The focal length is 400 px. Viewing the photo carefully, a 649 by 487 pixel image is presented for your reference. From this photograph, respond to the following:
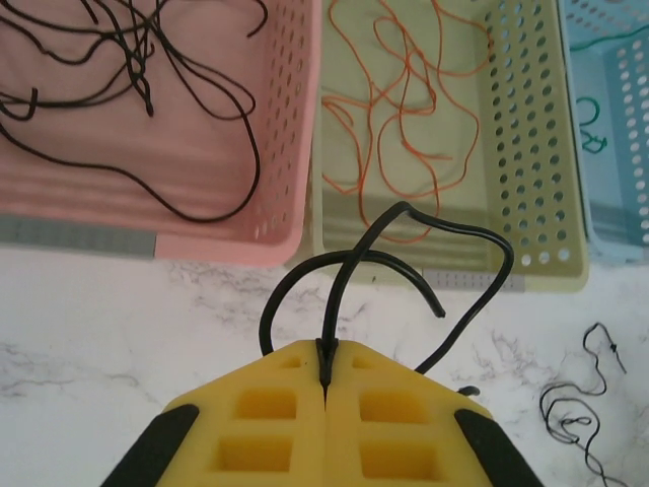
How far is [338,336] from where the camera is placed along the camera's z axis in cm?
28.1

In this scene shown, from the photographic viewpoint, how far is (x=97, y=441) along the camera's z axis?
214 mm

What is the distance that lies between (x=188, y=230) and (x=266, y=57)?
13.9 centimetres

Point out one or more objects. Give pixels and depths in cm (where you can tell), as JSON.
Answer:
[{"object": "looped black cable", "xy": [406, 208]}, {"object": "pink basket", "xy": [283, 203], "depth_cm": 20.9}]

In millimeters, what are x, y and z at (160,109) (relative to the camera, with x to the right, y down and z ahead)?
(-104, -86, 253)

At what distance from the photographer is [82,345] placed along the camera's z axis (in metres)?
0.219

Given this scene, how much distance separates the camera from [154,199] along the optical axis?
0.804 feet

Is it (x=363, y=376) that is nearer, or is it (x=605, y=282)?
(x=363, y=376)

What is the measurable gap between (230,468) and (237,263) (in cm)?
12.3

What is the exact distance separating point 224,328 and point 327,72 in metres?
0.207

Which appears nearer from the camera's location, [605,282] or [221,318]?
[221,318]

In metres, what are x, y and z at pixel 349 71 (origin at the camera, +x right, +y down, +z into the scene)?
(0.022, -0.138, 0.319)

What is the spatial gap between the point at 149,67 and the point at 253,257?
0.162 m

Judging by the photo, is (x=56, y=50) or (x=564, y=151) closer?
(x=56, y=50)

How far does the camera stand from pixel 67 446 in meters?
0.208

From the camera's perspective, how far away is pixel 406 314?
0.307 metres

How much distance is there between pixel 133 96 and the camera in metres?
0.248

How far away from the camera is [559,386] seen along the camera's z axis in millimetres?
359
